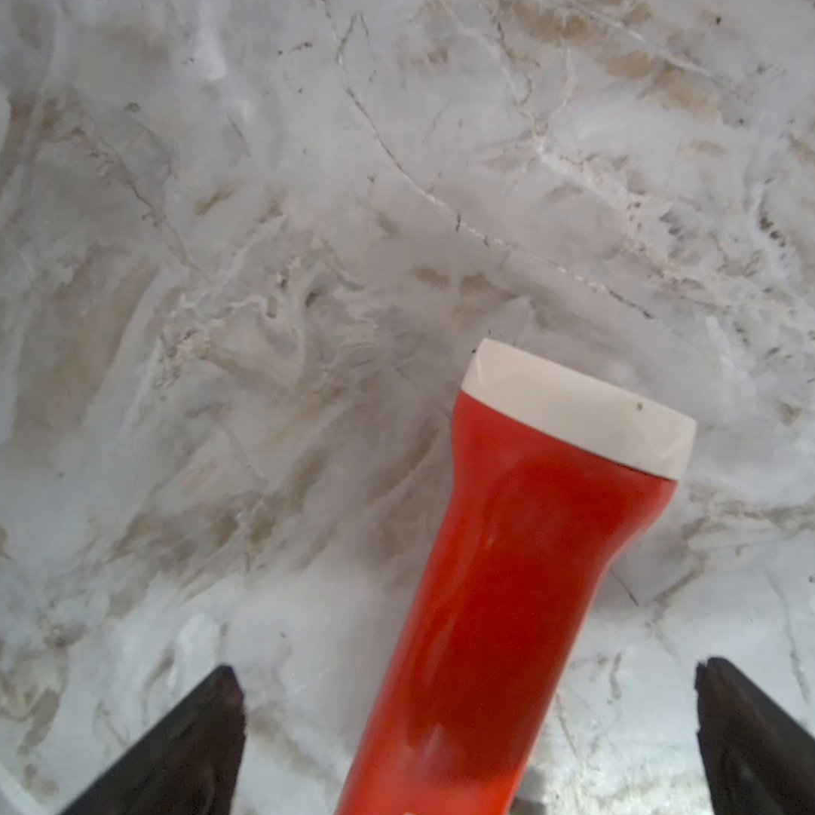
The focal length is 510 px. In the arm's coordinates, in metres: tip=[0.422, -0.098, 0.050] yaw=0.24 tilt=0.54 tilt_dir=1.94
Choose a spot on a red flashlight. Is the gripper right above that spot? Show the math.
Red flashlight: pixel (502, 597)
Where the gripper would land: (469, 680)
Error right in the picture ~ 0.007 m
Error up in the picture ~ 0.015 m
Picture right, in the arm's axes = (cos(yaw), sin(yaw)) = (cos(0.24), sin(0.24)) = (0.971, 0.238)
Picture up, in the arm's axes = (-sin(yaw), cos(yaw)) = (-0.238, 0.971)
Move = error right * picture right + error up * picture up = 0.007 * (0.971, 0.238) + 0.015 * (-0.238, 0.971) = (0.003, 0.016) m
Goal = tip + move = (0.422, -0.098) + (0.003, 0.016) = (0.425, -0.082) m
Distance to move = sqrt(0.003**2 + 0.016**2) = 0.016 m
Lined up (within 0.02 m)? 0.016 < 0.02, so yes
